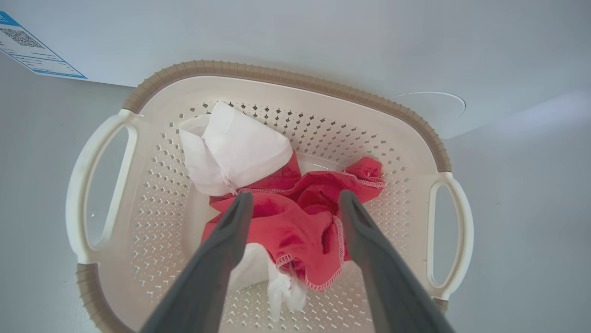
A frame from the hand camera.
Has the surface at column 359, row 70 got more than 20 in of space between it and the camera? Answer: no
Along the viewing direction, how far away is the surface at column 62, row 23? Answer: 18.5 cm
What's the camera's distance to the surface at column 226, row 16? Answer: 17.8 cm
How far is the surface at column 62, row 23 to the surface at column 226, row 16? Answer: 15.5 cm
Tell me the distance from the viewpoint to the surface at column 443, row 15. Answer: 16.5 cm
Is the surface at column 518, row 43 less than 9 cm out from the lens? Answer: no
